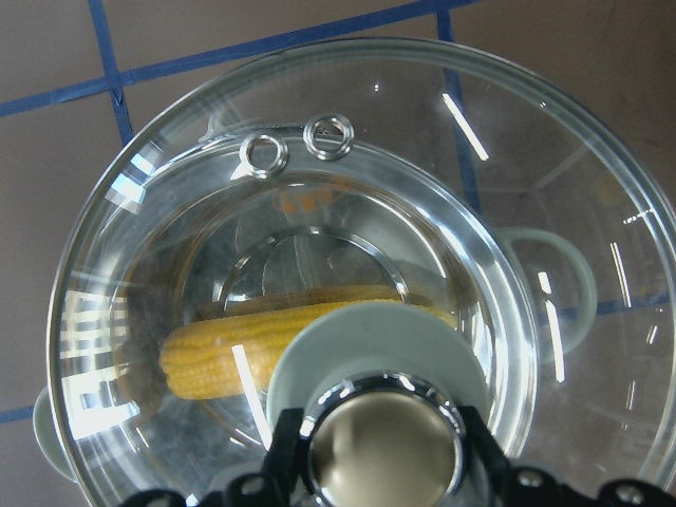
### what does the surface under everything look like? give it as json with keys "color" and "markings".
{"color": "brown", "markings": "blue tape lines"}

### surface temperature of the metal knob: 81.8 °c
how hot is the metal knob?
the metal knob is at 81.8 °c.

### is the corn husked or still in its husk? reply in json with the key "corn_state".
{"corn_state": "husked"}

### When you look at this picture and think about how far things are from the camera, which would you say is nearer, the point at column 514, row 281 or the point at column 128, row 269?
the point at column 128, row 269

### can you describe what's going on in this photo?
it's a top-down view through a clear, round lid with a shiny metal knob, held over or resting on a metal pot. an ear of yellow corn is visible inside the pot, and black gripper parts show at the bottom edge. everything is on a brownish surface marked with blue tape lines.

### Which has the larger depth value, the lid located at column 137, row 274 or the corn located at column 228, row 355?
the corn

### What is the distance between the lid located at column 137, row 274 and the corn located at column 228, row 355, measured point to point (mm)? Roughly is fine. Write numbers in words.
seventy-three millimetres

